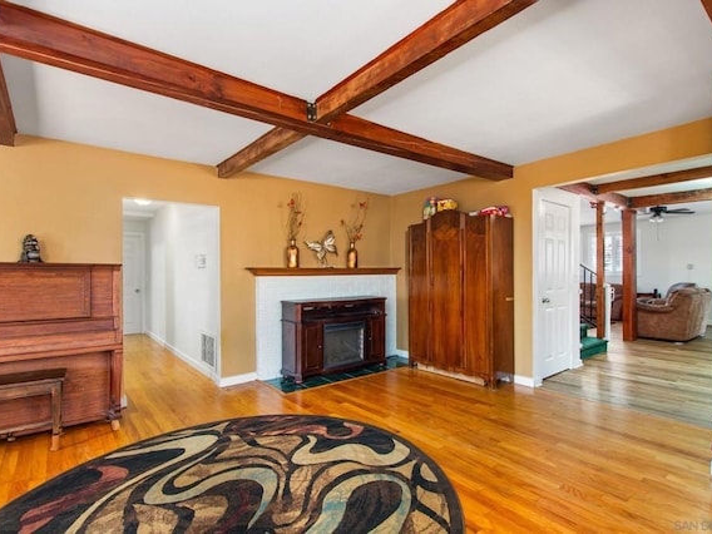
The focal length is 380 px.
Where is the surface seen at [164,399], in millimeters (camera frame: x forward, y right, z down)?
(3908, -1948, 1351)

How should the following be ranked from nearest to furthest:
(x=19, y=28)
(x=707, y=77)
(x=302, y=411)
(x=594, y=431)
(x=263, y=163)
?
(x=19, y=28), (x=707, y=77), (x=594, y=431), (x=302, y=411), (x=263, y=163)

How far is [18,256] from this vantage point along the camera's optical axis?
10.7ft

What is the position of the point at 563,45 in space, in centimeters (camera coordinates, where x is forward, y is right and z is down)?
(196, 110, -117)

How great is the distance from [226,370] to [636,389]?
14.9ft

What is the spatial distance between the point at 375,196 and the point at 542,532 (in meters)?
4.66

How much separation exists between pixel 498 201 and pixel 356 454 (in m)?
3.30

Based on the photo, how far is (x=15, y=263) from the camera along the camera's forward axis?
297 cm

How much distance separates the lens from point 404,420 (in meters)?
3.26

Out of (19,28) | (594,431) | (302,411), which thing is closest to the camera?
(19,28)

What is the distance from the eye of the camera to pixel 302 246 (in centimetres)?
506

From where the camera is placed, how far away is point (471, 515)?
77.5 inches

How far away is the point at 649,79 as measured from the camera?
232 centimetres

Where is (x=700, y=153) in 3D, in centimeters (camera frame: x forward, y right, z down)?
(297, 280, -92)

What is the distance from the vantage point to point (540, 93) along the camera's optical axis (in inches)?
97.9

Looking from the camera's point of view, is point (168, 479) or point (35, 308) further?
point (35, 308)

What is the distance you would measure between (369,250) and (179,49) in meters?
3.96

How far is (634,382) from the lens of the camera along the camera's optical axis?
4174 mm

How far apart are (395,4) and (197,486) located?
2.76m

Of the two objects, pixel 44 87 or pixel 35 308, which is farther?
pixel 35 308

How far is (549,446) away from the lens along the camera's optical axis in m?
2.72

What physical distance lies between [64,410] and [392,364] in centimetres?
363

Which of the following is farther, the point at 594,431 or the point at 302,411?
the point at 302,411
